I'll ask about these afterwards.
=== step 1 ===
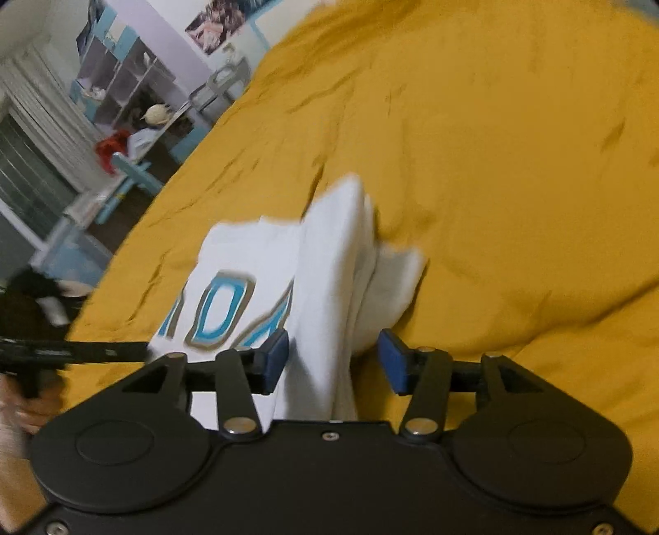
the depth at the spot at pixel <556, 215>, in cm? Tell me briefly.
About 15.7 cm.
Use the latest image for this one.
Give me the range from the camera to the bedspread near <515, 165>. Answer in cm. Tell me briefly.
It's about 20.1 cm away.
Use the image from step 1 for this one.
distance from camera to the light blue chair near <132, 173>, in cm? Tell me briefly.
I'd say 93.8 cm.
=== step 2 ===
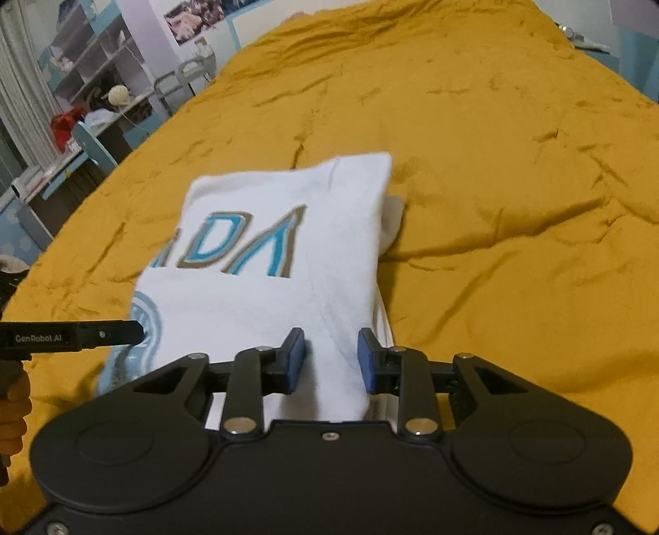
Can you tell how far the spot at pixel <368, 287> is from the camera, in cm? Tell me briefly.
17.2 cm.
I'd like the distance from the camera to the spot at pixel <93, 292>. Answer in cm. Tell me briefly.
Its depth is about 33.8 cm.
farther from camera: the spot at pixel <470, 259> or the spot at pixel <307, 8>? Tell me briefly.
The spot at pixel <307, 8> is farther.
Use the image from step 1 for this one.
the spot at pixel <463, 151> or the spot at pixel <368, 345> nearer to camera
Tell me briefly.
The spot at pixel <368, 345> is closest.
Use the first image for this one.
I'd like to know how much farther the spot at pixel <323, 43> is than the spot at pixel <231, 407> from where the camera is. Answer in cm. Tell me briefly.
By about 86.3 cm.
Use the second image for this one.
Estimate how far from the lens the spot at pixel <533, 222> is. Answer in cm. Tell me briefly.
19.5 cm or so.
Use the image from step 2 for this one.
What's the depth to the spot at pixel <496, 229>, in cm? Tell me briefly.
The spot at pixel <496, 229> sits about 20.3 cm away.
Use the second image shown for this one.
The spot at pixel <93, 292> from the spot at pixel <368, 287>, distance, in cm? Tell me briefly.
approx 40.1 cm
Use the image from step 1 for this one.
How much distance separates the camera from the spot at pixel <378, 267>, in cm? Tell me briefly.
Depth: 19.6 cm.
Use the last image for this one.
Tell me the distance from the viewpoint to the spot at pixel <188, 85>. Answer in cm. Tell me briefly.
129.3 cm, roughly.
